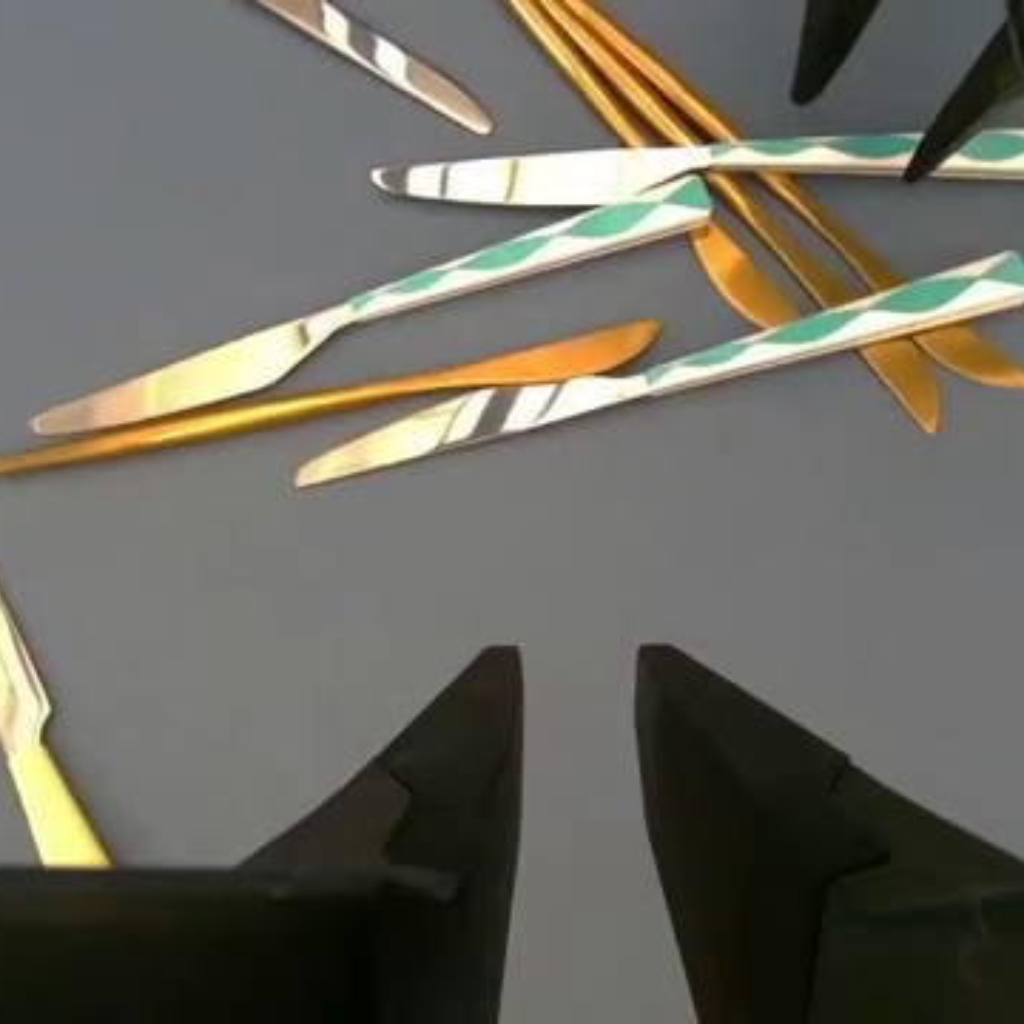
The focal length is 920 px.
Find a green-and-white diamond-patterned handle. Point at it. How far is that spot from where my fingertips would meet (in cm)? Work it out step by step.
Where the fingertips would meet: at (574, 682), depth ≈ 11.0 cm
Green-and-white diamond-patterned handle: at (667, 209), depth ≈ 29.1 cm
Ahead = object depth - fingertip depth = 29.1 - 11.0 = 18.1 cm
Right of the fingertips ≈ 4.6 cm
Down from the fingertips ≈ -11.8 cm
Straight-line distance = √(ahead² + right² + down²) = √(18.1² + 4.6² + (-11.8)²) = 22.1 cm
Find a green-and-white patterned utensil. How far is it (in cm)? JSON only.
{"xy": [988, 285], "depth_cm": 27.3}
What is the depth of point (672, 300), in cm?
29.0
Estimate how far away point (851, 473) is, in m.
0.27
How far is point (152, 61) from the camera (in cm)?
33.3
